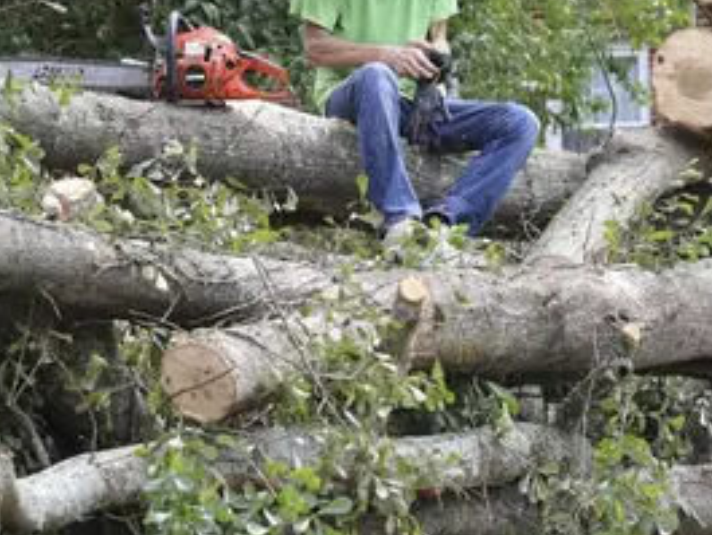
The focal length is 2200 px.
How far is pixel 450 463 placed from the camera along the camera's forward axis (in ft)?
19.3

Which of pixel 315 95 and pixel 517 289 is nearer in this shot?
pixel 517 289

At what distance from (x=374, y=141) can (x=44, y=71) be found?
133 cm

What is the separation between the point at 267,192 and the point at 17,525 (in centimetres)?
289

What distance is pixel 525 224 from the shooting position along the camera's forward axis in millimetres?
8586

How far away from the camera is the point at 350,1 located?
8036 millimetres

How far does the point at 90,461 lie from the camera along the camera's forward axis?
529 centimetres

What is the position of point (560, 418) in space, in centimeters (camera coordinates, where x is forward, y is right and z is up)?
(663, 62, -45)

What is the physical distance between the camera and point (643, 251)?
7198 millimetres

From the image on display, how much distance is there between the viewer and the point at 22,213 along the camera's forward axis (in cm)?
553

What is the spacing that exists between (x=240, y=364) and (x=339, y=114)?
2.83 metres

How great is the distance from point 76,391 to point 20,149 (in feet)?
4.35

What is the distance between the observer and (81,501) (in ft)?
16.9

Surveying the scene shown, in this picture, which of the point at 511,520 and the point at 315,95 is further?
the point at 315,95

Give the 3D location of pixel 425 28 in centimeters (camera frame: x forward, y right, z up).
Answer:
(812, 26, 89)

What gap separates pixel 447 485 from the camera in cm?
593

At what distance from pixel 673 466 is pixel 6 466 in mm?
2768

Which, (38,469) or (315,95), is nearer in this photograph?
(38,469)

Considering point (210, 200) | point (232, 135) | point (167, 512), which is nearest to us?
point (167, 512)

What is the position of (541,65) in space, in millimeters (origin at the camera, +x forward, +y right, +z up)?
(14294, 1211, 1317)

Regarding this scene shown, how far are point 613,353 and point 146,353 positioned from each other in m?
1.70

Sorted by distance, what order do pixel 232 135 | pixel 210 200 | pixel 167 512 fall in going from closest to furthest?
pixel 167 512, pixel 210 200, pixel 232 135

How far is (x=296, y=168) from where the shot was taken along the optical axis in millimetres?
7900
